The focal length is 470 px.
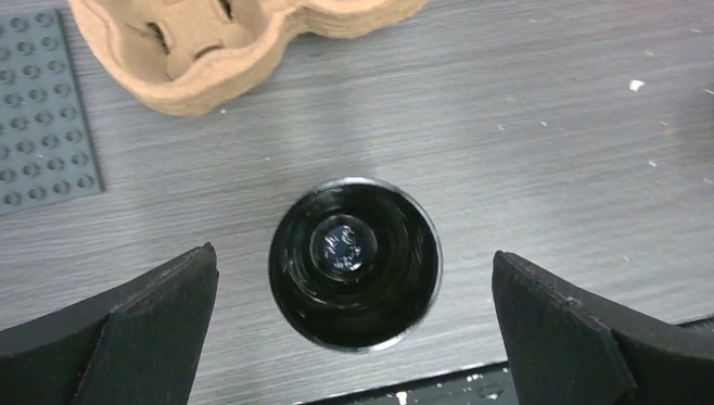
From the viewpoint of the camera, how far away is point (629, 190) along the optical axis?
1.188 feet

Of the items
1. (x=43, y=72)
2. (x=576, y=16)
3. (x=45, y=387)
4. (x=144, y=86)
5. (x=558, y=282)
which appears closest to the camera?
(x=45, y=387)

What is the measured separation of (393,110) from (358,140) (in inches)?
1.35

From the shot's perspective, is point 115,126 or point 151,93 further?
point 115,126

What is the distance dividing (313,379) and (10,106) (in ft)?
0.916

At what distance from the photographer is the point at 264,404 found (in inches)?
13.26

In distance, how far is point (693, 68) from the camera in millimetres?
367

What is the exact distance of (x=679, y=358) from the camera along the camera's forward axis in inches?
2.55

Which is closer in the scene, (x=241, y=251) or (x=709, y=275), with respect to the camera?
(x=241, y=251)

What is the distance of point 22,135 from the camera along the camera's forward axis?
1.038 ft

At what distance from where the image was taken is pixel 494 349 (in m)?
0.352

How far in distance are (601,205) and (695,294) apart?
107mm

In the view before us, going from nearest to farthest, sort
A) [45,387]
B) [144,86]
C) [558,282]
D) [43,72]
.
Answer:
[45,387]
[558,282]
[144,86]
[43,72]

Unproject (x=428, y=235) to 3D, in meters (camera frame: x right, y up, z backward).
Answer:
(0.037, -0.017, -0.244)

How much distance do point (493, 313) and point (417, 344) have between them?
6.3 cm

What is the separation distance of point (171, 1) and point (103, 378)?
26.4 cm

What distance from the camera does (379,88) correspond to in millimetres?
344

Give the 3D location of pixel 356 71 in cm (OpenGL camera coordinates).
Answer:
(0.0, 9.6, -34.3)

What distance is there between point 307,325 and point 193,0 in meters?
0.209

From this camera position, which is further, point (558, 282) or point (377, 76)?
point (377, 76)

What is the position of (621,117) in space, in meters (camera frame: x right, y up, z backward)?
(0.206, 0.066, -0.361)

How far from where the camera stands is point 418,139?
34.7cm

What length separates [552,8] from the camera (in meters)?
0.356
